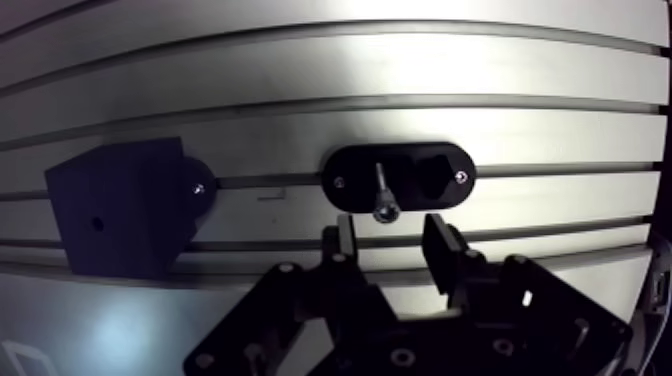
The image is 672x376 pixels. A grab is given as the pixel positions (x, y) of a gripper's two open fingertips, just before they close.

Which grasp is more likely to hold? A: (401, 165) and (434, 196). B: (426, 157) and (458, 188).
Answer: B

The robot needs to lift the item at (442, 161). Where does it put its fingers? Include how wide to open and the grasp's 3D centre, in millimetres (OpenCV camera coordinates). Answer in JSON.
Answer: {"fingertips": [[422, 174], [452, 185]], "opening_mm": 23, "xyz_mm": [75, -7, 241]}

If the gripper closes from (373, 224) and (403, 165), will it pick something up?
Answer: Yes

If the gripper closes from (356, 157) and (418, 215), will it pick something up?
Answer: Yes

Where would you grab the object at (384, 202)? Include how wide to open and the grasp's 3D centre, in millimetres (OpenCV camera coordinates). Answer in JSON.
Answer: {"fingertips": [[334, 189], [424, 208]], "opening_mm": 59, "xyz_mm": [36, 4, 238]}

